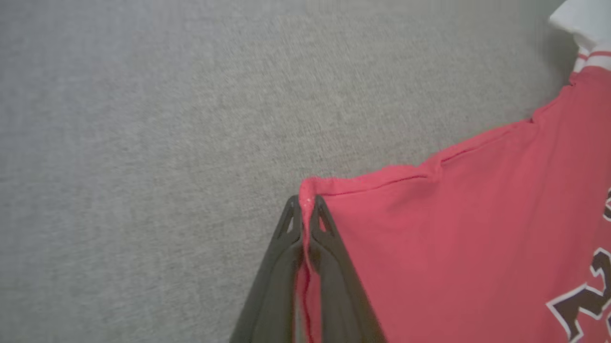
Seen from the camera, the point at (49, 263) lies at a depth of 9.8 centimetres.
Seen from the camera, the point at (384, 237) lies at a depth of 12.0 centimetres.
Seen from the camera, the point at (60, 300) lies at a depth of 9.5 centimetres.
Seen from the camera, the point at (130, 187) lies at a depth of 11.2 centimetres.
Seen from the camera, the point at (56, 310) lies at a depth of 9.4 centimetres.
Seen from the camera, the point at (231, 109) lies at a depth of 13.1 centimetres.
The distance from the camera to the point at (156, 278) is 10.3 centimetres.
